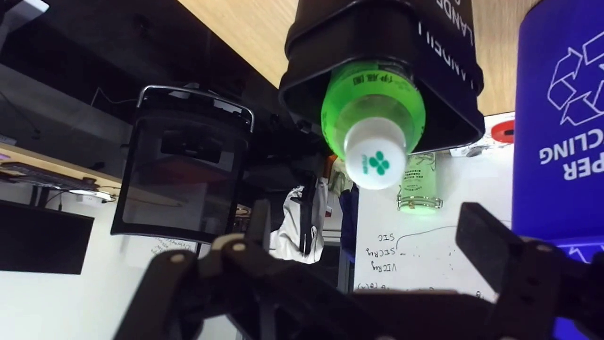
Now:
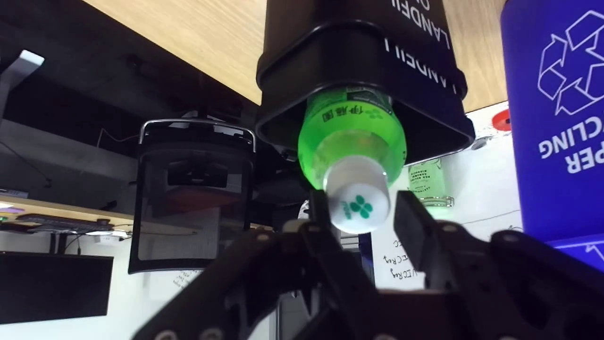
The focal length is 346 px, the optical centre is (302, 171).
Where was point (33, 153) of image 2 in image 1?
[24, 102]
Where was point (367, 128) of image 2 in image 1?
[395, 96]
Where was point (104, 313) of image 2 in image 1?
[78, 273]
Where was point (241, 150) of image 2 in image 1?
[238, 128]
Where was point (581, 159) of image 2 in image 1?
[578, 168]
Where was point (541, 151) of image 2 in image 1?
[541, 157]
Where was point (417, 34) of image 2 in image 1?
[448, 23]
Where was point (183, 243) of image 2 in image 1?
[169, 212]
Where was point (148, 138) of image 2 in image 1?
[146, 102]
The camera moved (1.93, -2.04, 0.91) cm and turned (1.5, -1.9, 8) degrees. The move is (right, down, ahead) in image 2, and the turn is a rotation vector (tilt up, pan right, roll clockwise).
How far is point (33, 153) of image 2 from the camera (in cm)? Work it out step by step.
Match in image 1: (24, 102)
Lens distortion: small
Corrected for the turn = (24, 102) rotated by (-1.5, 1.9, -8) degrees = (37, 150)
Disparity in x = 37 - 33 = 4 px, too small to triangulate
Estimated depth ≈ 215.2 cm
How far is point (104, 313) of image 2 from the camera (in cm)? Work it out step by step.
Match in image 1: (78, 273)
Lens distortion: small
Corrected for the turn = (78, 273) rotated by (-1.5, 1.9, -8) degrees = (109, 310)
Disparity in x = 109 - 104 = 5 px, too small to triangulate
Estimated depth ≈ 203.6 cm
